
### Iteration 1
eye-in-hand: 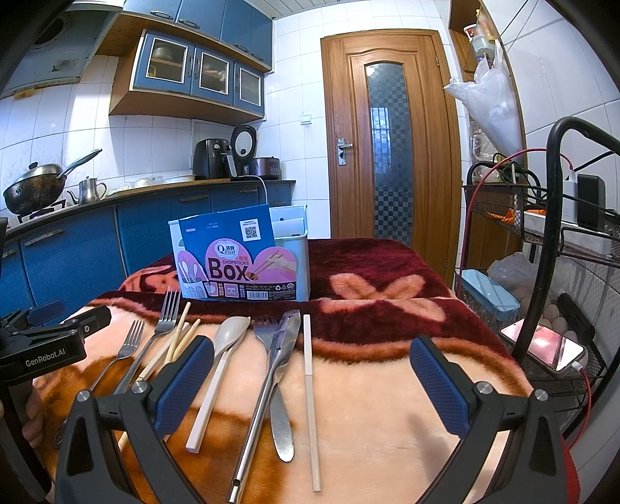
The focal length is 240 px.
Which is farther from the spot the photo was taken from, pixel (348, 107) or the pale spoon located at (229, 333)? pixel (348, 107)
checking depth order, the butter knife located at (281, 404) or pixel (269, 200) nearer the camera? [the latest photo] the butter knife located at (281, 404)
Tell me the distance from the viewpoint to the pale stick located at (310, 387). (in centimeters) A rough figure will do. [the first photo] roughly 15 centimeters

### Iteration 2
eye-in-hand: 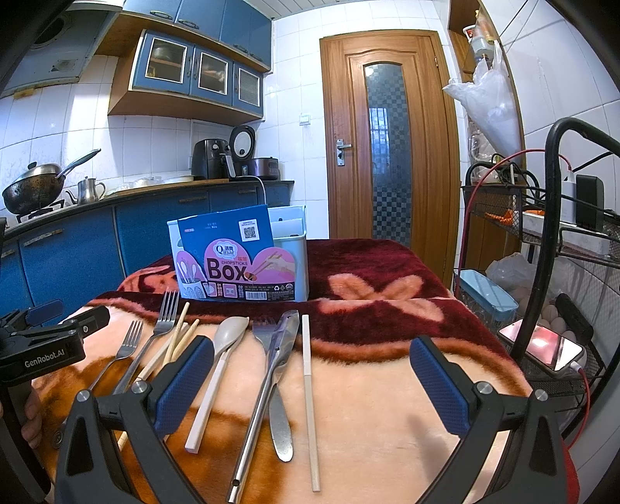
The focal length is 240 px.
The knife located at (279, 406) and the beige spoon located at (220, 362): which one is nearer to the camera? the knife
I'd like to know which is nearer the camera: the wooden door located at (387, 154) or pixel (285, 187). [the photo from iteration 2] the wooden door located at (387, 154)

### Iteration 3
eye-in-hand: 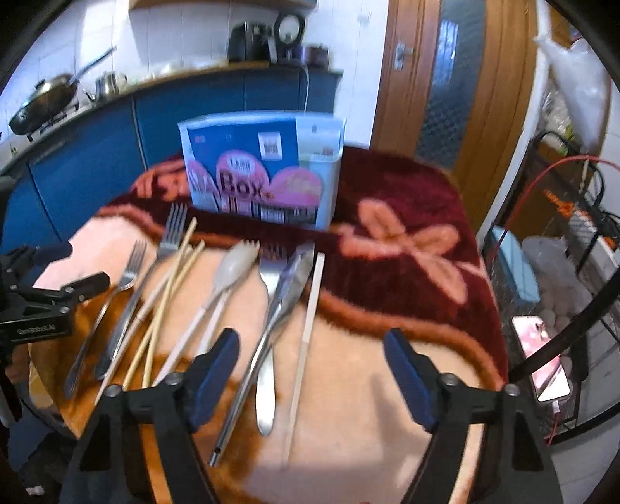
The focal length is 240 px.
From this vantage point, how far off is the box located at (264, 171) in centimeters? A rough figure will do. roughly 21 centimeters
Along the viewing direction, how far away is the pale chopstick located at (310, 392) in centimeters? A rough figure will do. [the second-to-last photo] roughly 15 centimeters
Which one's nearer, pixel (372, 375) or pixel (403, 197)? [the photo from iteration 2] pixel (372, 375)

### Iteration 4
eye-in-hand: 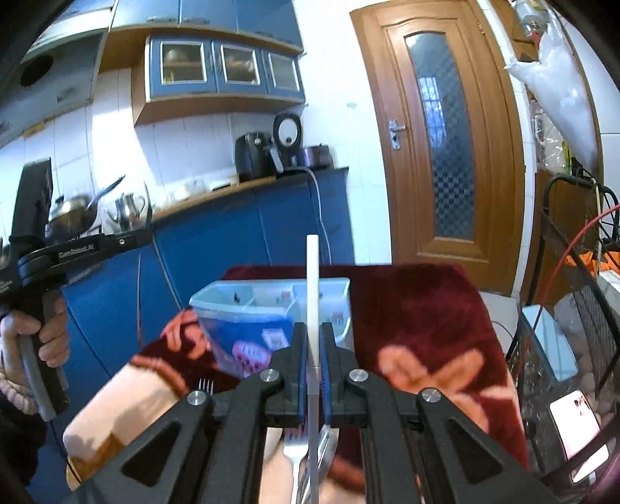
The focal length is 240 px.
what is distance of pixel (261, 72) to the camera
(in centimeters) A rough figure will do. roughly 103 centimeters
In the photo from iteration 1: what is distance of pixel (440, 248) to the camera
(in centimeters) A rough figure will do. roughly 136 centimeters

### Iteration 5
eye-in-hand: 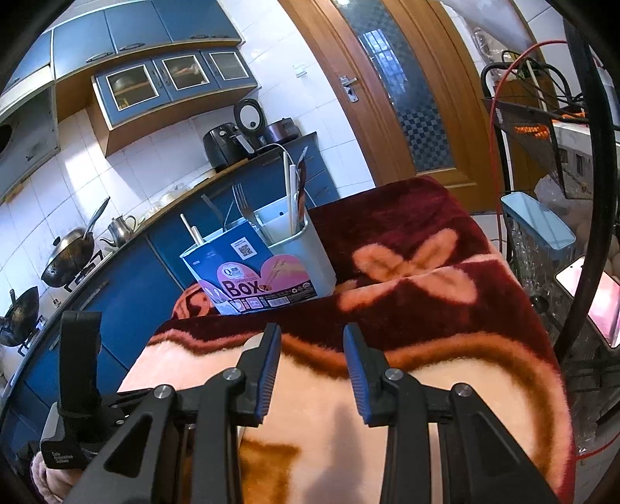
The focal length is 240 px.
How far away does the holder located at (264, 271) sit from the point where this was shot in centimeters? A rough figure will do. roughly 26 centimeters

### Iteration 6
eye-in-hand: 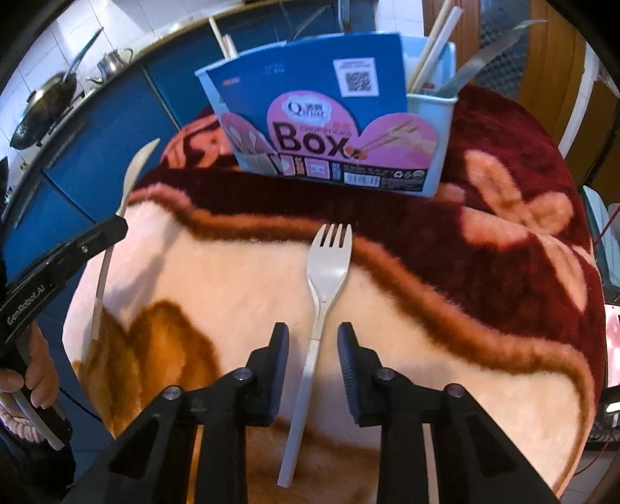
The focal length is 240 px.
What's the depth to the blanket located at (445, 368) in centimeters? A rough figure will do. roughly 11 centimeters
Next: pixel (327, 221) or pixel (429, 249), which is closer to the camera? pixel (429, 249)
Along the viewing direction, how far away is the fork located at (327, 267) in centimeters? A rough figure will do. roughly 14 centimeters
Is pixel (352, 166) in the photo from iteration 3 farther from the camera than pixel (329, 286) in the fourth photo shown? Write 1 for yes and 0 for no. 1
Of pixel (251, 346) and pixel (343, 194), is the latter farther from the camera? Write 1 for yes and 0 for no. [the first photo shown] 1
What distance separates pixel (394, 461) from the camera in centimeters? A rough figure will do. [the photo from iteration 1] roughly 9 centimeters
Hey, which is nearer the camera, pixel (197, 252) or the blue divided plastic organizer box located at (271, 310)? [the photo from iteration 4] the blue divided plastic organizer box located at (271, 310)
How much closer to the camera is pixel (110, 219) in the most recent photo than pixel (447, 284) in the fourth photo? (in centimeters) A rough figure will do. 26 centimeters
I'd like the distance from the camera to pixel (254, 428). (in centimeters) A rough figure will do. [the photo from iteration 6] roughly 11 centimeters
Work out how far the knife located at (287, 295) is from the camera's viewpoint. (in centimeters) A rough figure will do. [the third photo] roughly 18 centimeters
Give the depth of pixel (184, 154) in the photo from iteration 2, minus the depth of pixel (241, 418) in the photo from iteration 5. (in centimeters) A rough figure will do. 121 centimeters
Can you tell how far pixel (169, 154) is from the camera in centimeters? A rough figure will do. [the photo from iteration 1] roughly 116 centimeters
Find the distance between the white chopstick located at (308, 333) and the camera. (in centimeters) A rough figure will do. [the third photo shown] roughly 17 centimeters
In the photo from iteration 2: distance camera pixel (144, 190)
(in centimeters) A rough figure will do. roughly 65 centimeters
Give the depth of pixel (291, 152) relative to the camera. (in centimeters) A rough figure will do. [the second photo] roughly 156 centimeters
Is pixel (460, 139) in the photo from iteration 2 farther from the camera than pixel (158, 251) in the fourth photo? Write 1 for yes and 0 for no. 1
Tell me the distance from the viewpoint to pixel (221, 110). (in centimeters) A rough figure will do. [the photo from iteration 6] roughly 15 centimeters
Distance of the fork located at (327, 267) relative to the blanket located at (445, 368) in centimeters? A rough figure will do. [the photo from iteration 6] roughly 9 centimeters
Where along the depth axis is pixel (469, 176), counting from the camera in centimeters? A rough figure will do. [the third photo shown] roughly 110 centimeters
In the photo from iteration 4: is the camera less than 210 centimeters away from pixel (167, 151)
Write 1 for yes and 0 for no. 1
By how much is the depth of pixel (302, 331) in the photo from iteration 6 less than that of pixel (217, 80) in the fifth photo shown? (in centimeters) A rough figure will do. 91 centimeters
